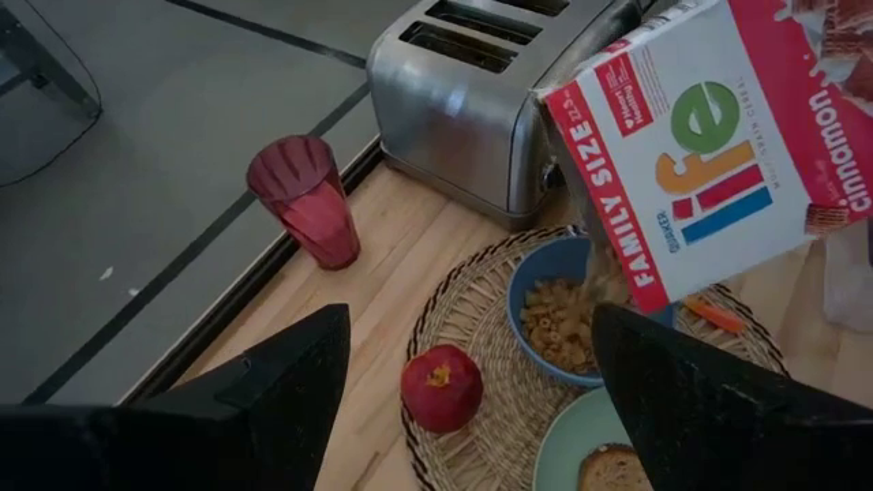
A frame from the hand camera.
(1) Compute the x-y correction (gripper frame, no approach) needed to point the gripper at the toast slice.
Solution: 138 mm to the right, 254 mm down
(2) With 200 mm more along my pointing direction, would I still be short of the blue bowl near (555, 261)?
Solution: yes
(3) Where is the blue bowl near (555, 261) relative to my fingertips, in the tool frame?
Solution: 108 mm to the right, 110 mm down, 326 mm forward
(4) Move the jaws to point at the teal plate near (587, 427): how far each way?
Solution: 124 mm to the right, 233 mm down
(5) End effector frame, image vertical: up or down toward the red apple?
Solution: down
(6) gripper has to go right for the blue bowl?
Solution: yes
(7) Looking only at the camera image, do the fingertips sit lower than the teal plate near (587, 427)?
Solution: no
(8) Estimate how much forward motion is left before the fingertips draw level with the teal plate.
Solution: about 225 mm
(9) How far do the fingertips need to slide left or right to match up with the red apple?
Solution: 9 mm to the left
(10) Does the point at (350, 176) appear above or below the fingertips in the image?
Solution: above
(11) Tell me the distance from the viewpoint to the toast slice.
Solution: about 380 mm
